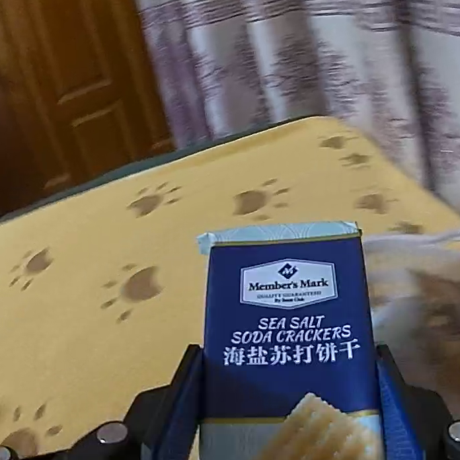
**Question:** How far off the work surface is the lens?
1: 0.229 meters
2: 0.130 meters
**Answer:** 1: 0.229 meters

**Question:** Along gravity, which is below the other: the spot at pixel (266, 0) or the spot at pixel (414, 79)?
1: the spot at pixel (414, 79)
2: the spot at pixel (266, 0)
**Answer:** 1: the spot at pixel (414, 79)

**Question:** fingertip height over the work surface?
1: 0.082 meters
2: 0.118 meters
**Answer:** 2: 0.118 meters

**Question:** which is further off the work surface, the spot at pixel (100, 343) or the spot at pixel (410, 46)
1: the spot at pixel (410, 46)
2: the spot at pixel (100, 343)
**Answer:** 1: the spot at pixel (410, 46)

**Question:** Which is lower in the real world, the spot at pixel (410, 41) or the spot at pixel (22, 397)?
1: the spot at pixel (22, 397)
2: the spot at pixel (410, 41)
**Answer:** 1: the spot at pixel (22, 397)

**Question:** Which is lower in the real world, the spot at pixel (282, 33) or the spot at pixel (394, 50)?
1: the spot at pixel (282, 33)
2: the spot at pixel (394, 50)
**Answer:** 1: the spot at pixel (282, 33)

